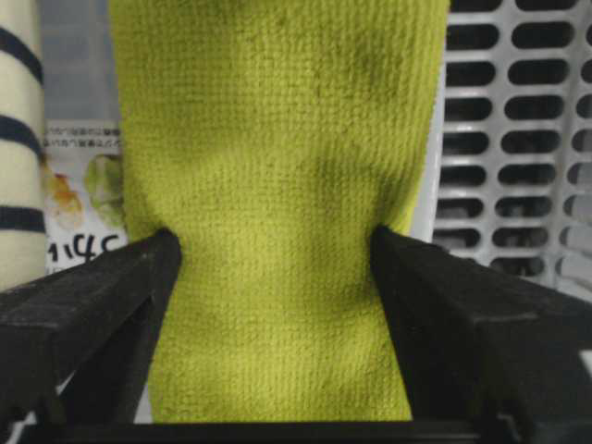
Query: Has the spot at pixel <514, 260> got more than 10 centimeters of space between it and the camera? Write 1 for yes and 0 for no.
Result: 1
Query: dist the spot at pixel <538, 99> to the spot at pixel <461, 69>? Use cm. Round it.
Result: 4 centimeters
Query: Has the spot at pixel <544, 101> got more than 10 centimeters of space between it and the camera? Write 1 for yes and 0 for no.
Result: 1
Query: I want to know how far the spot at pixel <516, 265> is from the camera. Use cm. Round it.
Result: 27 centimeters
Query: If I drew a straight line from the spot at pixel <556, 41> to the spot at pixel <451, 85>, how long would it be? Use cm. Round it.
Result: 4 centimeters
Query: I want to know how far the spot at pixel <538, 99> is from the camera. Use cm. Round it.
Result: 25 centimeters
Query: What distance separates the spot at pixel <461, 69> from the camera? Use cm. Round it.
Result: 25 centimeters
